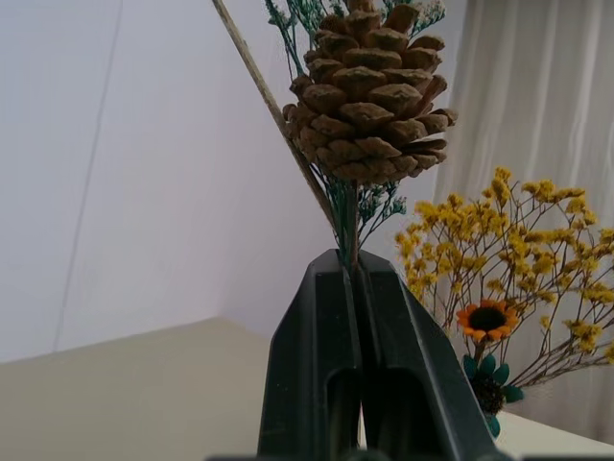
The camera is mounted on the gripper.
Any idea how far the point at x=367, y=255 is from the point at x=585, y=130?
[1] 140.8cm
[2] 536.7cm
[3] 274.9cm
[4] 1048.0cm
[1] 140.8cm
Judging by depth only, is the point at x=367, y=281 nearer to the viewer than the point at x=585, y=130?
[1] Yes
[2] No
[1] Yes
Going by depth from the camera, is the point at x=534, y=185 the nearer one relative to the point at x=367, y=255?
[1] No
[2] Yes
[1] No
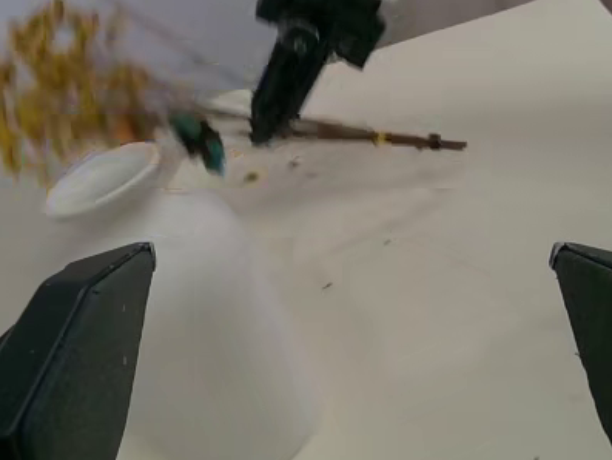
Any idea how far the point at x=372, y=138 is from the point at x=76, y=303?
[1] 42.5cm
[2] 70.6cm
[1] 42.5cm
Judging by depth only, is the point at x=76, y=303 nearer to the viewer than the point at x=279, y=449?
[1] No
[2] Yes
[2] Yes
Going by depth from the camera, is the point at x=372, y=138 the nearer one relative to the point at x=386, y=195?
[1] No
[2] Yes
[1] No
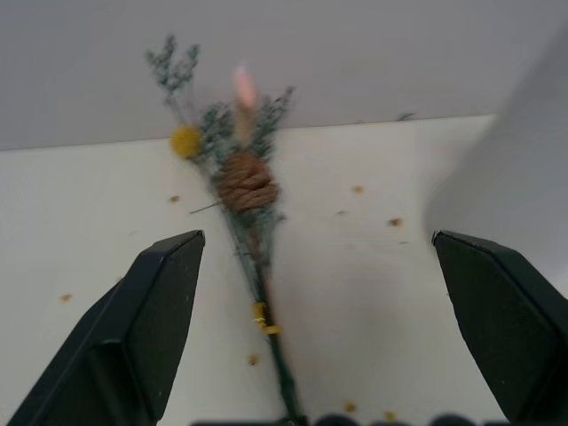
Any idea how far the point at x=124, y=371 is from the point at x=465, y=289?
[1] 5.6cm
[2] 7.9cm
[2] 7.9cm
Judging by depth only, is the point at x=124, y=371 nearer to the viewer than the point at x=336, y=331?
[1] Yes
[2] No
[1] Yes
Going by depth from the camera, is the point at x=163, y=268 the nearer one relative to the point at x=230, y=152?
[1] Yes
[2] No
[1] Yes
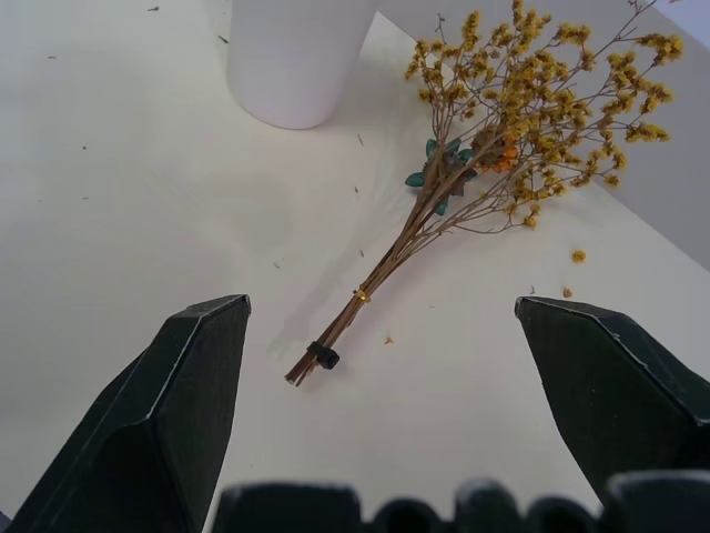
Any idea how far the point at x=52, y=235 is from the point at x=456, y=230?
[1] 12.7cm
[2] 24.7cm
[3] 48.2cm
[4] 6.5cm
[2] 24.7cm
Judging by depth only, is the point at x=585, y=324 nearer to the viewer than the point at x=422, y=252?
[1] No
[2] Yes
[2] Yes
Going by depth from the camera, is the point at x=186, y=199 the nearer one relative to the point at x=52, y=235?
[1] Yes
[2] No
[2] No
